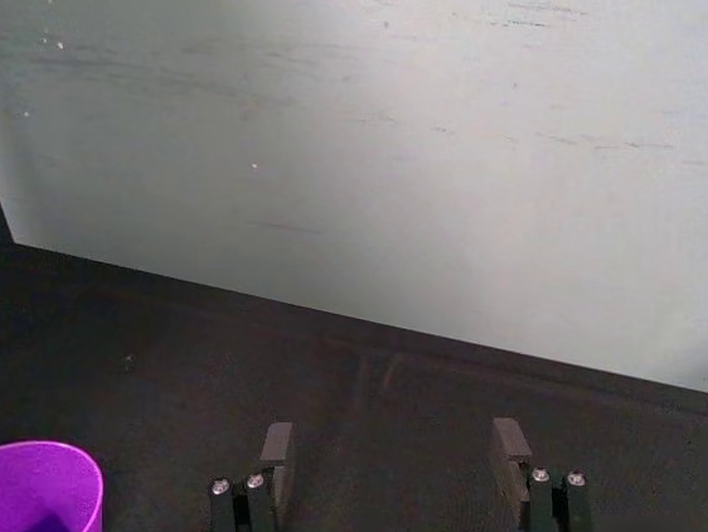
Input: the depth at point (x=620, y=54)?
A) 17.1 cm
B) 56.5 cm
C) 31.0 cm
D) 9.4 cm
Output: B
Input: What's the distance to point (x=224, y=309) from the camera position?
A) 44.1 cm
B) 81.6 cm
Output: A
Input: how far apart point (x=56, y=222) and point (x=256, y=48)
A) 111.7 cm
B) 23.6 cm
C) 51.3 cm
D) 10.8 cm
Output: C
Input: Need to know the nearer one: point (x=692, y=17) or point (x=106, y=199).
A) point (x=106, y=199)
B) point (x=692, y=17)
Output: B
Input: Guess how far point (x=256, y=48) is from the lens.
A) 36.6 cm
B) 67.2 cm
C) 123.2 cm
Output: B
